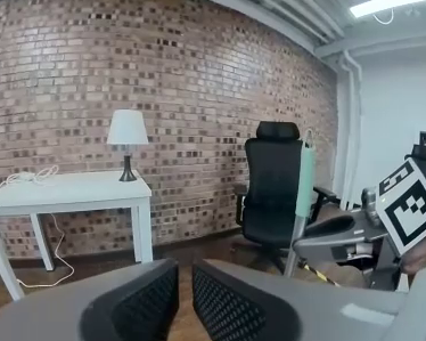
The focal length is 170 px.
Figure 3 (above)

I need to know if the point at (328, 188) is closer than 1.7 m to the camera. no
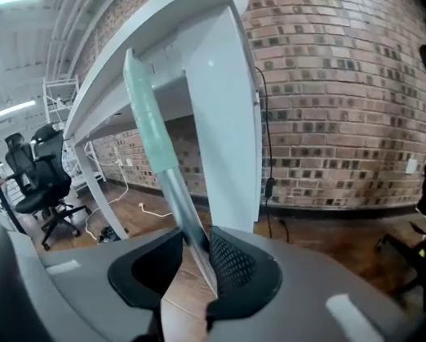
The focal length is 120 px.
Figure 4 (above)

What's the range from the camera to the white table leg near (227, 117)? 0.09 m
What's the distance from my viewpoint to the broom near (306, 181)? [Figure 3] 0.19 m
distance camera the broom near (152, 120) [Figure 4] 0.09 m
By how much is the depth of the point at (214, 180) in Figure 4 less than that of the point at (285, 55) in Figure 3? 1.75 m
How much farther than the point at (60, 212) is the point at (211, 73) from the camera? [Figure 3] 0.48 m
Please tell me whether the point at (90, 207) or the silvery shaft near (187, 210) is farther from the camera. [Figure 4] the point at (90, 207)
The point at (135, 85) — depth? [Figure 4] 0.08 m
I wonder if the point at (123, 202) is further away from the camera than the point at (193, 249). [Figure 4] yes
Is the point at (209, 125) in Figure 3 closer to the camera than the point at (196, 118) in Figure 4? no
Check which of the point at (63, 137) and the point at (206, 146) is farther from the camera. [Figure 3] the point at (206, 146)
